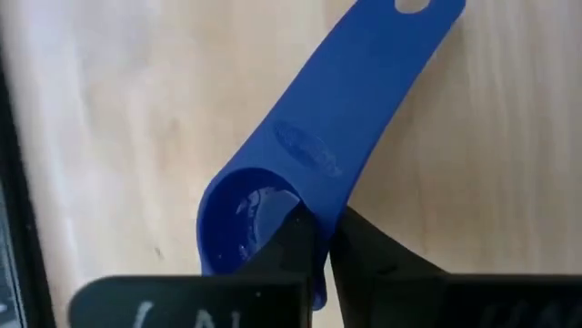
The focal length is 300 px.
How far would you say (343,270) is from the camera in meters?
0.079

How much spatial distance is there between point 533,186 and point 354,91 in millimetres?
66

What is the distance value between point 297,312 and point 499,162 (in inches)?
3.66

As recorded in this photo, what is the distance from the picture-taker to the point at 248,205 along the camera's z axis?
117mm

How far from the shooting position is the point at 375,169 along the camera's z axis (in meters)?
0.119

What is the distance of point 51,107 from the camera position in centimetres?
23.4

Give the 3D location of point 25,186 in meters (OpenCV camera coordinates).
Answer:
(-0.244, 0.018, 0.265)

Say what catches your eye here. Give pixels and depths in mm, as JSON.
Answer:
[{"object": "dark blue measuring cup", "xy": [337, 137], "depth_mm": 92}]

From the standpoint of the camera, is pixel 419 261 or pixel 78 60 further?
pixel 78 60

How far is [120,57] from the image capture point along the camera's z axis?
18.8 cm

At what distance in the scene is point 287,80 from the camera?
133mm

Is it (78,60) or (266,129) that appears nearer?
(266,129)

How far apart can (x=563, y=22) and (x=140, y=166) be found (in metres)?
0.210

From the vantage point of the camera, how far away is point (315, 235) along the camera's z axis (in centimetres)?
8.6

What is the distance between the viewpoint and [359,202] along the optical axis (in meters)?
0.123

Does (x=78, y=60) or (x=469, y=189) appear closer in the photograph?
(x=469, y=189)

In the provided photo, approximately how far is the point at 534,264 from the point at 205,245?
0.115 meters

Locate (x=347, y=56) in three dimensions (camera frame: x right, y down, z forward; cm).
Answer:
(1.7, -3.5, 9.5)
